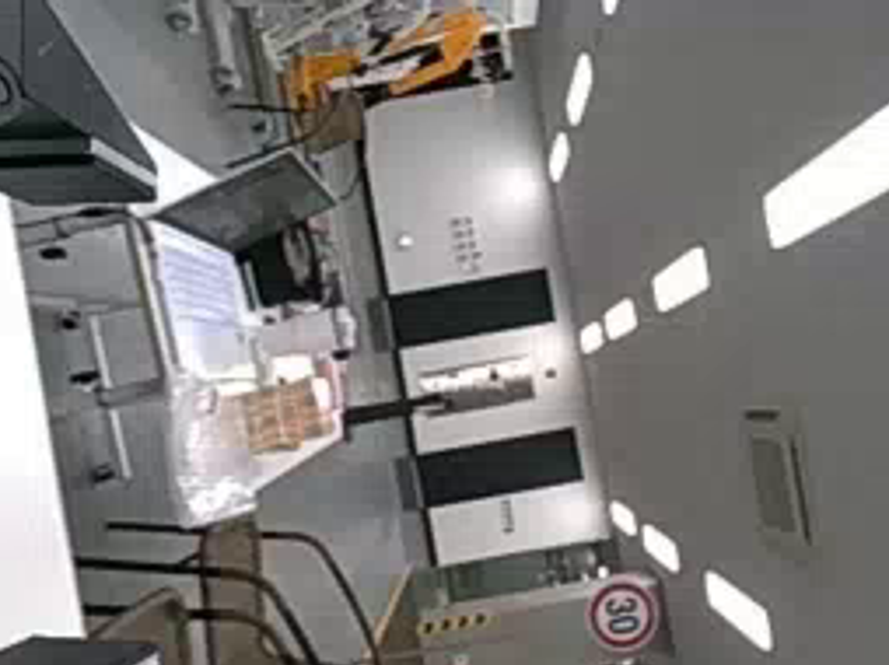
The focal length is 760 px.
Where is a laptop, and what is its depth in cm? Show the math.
Location: (250, 197)
Endpoints: (189, 232), (315, 172)
Span in the image = sqrt((315 - 189)**2 + (232 - 172)**2) = 140 px
Actual span ~ 22.7 cm
Distance = focal length * actual span / span in the image = 760 * 22.7 / 140 = 123.2 cm
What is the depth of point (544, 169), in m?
9.487
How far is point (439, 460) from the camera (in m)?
9.965
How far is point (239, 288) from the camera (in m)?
1.487
